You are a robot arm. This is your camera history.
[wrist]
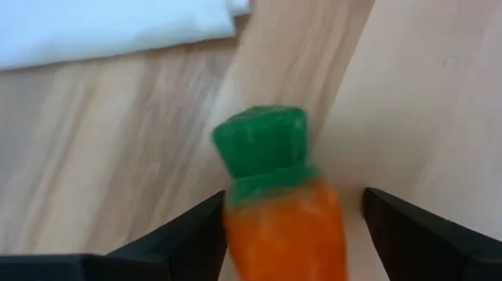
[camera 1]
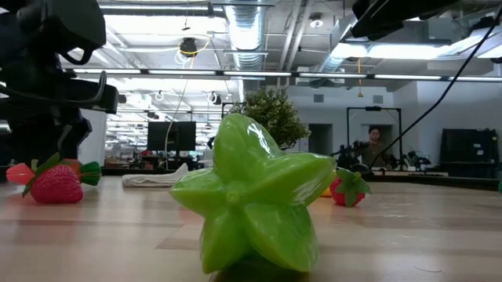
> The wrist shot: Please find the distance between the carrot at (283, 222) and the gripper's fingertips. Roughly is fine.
Roughly 3 centimetres.
